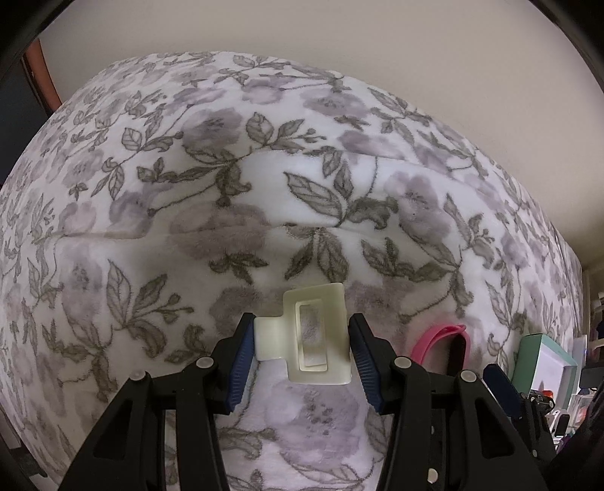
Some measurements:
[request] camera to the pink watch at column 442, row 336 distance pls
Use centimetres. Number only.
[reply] 13.8
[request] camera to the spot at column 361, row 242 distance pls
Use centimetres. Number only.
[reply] 16.5
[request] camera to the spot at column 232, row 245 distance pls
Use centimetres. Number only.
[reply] 15.3
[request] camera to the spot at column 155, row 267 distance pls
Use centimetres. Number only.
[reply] 14.2
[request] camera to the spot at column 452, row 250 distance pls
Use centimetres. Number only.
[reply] 17.6
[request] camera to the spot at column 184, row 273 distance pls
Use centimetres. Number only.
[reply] 14.4
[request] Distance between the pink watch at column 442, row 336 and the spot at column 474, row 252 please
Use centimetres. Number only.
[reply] 9.9
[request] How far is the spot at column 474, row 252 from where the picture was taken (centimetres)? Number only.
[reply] 17.9
